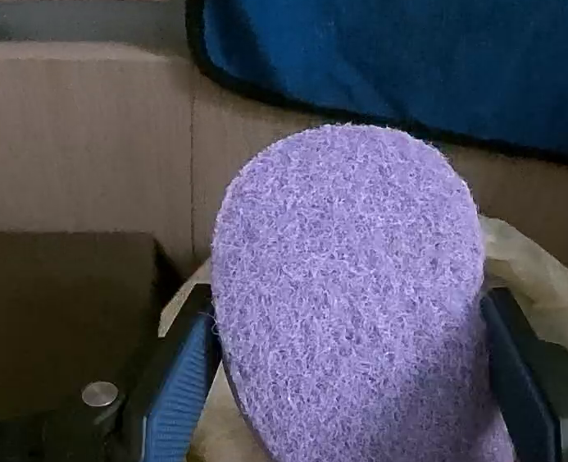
> Is point (458,302) or is point (151,155) the farther one from the camera? Tell me briefly.
point (151,155)
> From where the camera stands, is point (102,276) or point (212,445) closer? Tell me briefly.
Point (212,445), I think.
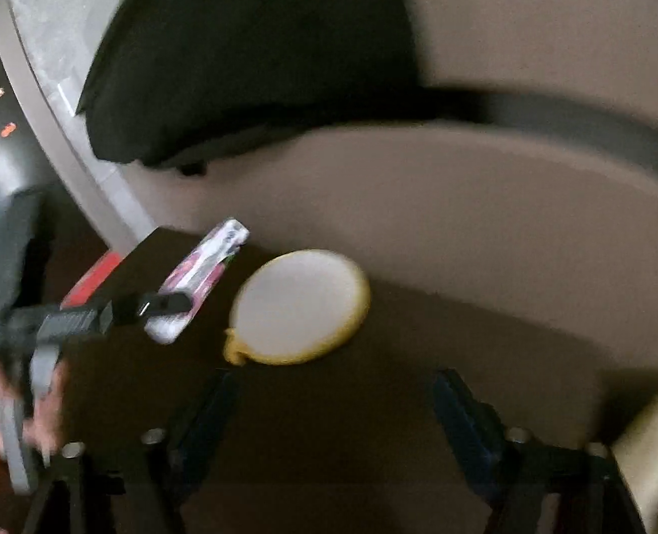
> Is point (98,298) or is point (313,55) the farther one from the camera? Tell me briefly.
point (98,298)
> From where the camera stands, is point (312,356) or point (450,179) closer? Tell me briefly.
Point (450,179), I think.
